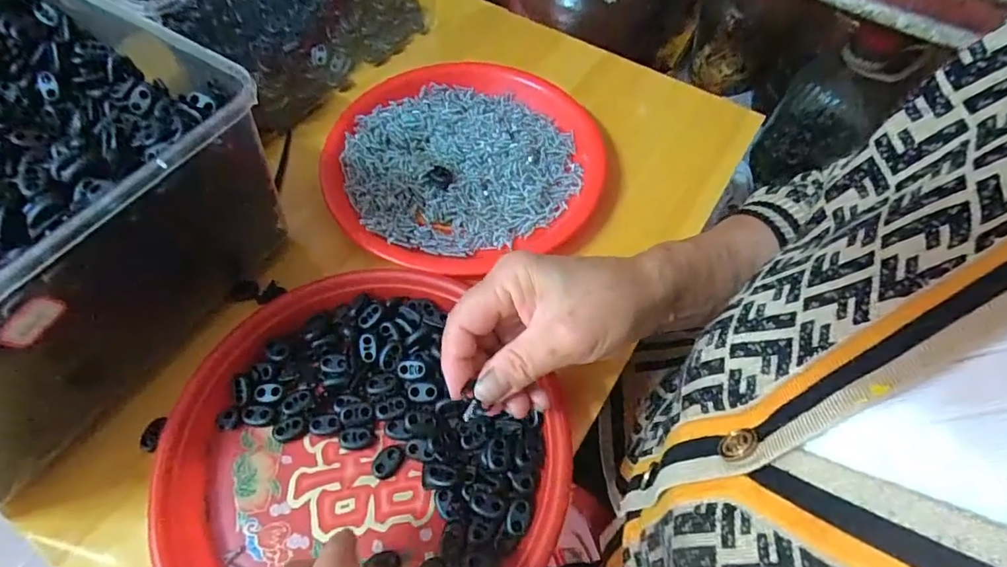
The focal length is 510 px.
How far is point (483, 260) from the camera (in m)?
0.416
